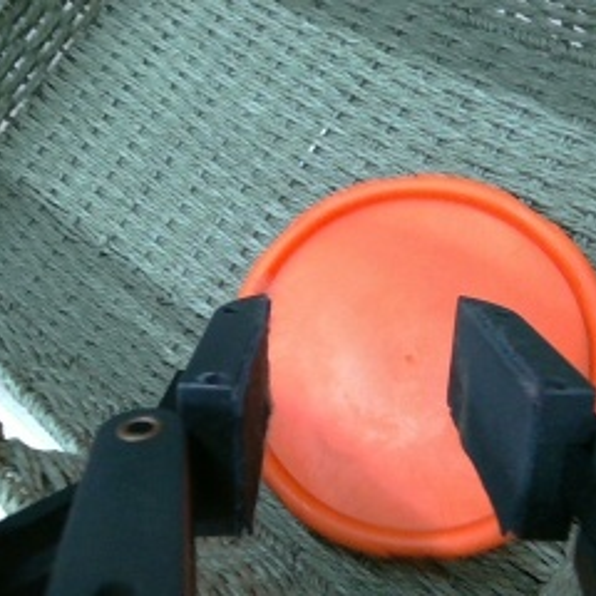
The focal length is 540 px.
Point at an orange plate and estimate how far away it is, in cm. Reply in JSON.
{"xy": [418, 242], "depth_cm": 21.6}
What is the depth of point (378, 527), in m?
0.189
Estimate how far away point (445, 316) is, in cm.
20.5
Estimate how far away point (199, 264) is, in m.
0.272
